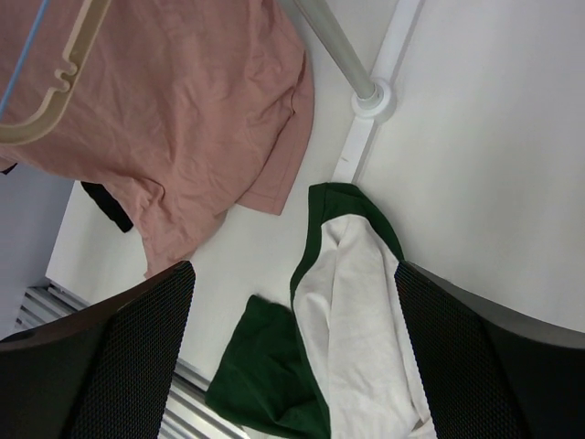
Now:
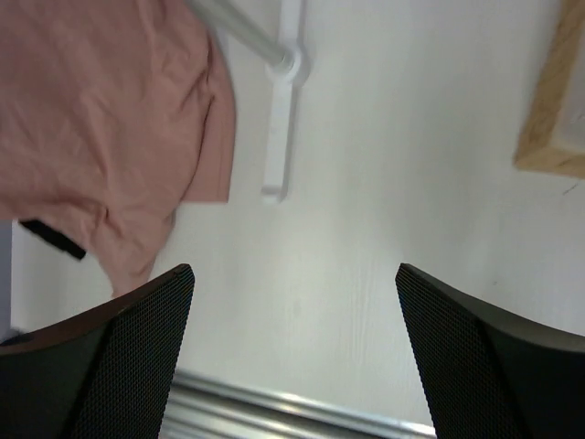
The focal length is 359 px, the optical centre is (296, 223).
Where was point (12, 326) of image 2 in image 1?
[46, 276]
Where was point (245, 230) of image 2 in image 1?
[289, 247]
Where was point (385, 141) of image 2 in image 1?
[453, 197]
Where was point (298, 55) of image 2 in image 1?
[387, 94]
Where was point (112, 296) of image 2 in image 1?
[144, 275]
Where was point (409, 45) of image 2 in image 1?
[502, 109]
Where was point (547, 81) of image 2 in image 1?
out of view
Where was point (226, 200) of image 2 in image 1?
[278, 213]
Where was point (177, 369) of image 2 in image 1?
[185, 364]
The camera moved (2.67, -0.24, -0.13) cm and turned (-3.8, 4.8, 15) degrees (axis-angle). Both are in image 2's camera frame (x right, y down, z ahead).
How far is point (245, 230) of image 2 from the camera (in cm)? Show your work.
Match in image 1: (289, 247)
Lens distortion: small
Corrected for the turn = (289, 247) rotated by (3.8, -4.8, -15) degrees = (263, 228)
Disparity in x = 263 - 245 = 18 px
Pixels from centre = 263 - 296 = -33 px
Depth = (focal length · move right - pixels from centre · move ahead) / disparity = (359 · 2.67 - (-33) · (-0.13)) / 18 = (958.53 - 4.29) / 18 = 954.24 / 18 = 53.0 cm
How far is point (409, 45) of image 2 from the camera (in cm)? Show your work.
Match in image 1: (502, 109)
Lens distortion: small
Corrected for the turn = (502, 109) rotated by (3.8, -4.8, -15) degrees = (431, 42)
Disparity in x = 431 - 409 = 22 px
Pixels from centre = 431 - 296 = 135 px
Depth = (focal length · move right - pixels from centre · move ahead) / disparity = (359 · 2.67 - 135 · (-0.13)) / 22 = (958.53 - (-17.55)) / 22 = 976.08 / 22 = 44.4 cm
